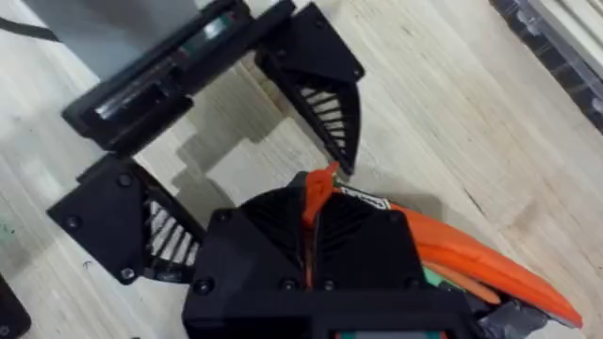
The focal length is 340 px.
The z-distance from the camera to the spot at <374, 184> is 32.0 centimeters.
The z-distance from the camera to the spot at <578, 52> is 29.7 centimeters.
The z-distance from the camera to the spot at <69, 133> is 32.1 centimeters.
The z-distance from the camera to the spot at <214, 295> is 12.1 centimeters.
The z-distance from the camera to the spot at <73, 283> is 30.7 centimeters.
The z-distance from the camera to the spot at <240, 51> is 17.5 centimeters.
